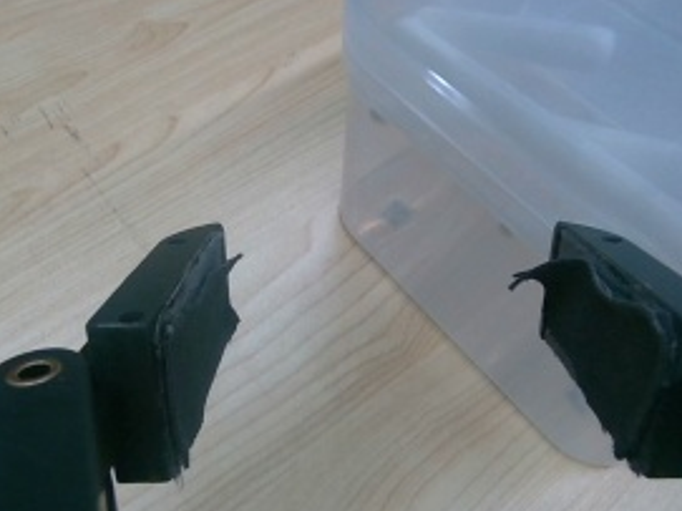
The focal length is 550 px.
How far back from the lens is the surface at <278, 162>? roughly 11.1 in
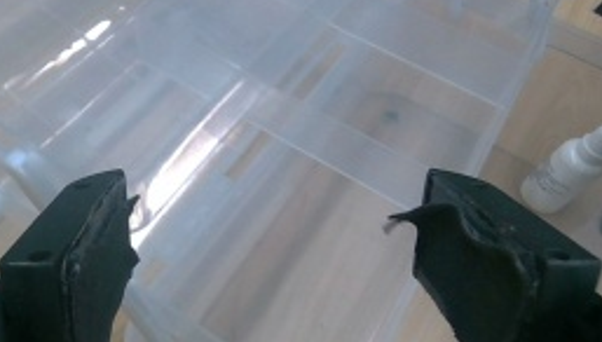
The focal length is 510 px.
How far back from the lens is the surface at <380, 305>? roughly 12.7 in
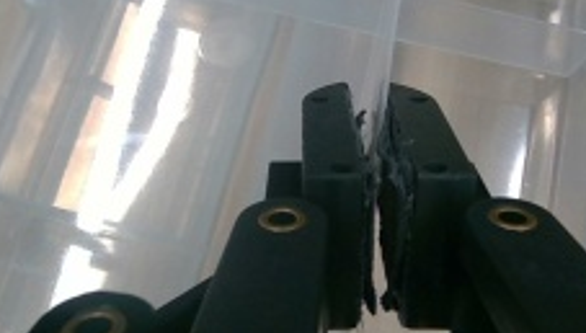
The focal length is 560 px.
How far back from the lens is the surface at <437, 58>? roughly 12.3 in
